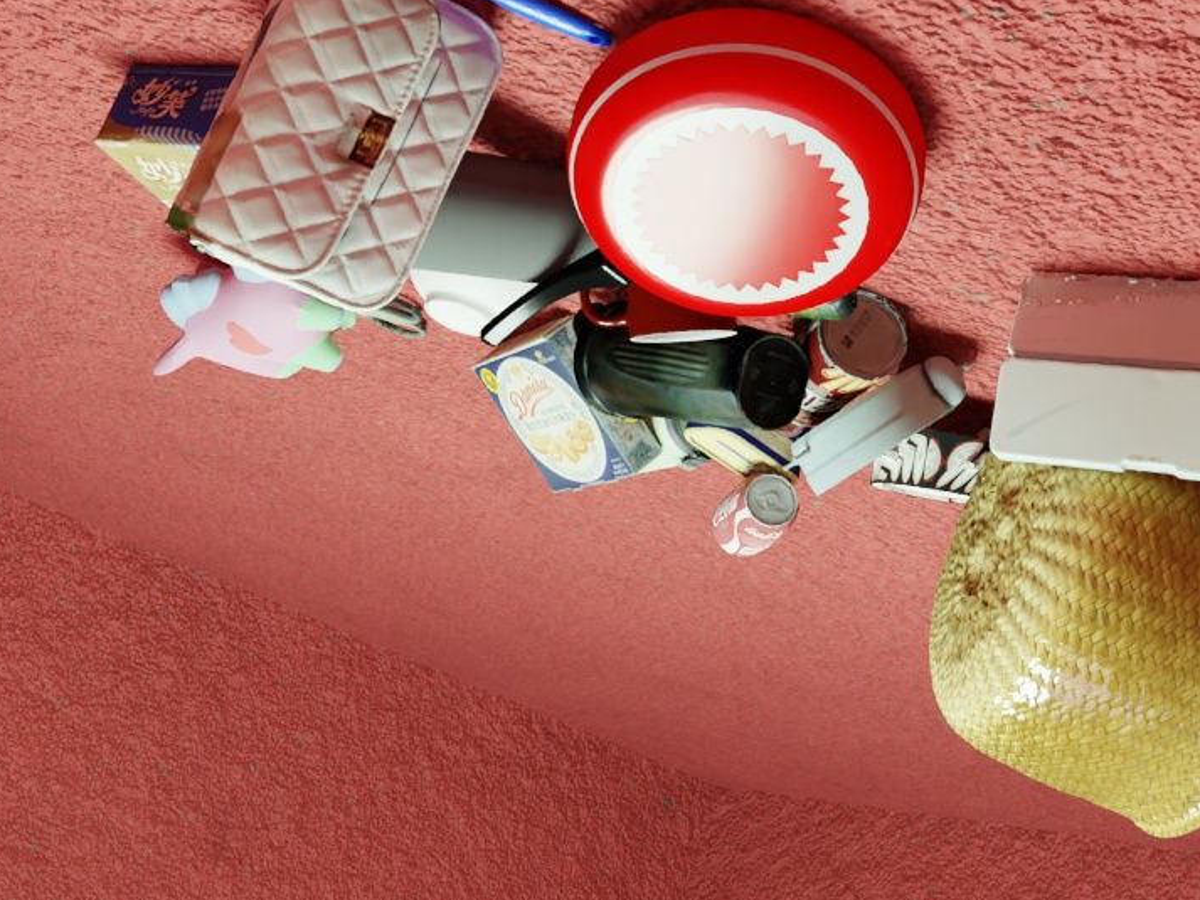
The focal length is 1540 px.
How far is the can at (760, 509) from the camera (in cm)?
126.4
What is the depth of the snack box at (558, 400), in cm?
136.1
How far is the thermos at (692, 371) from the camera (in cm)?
117.6
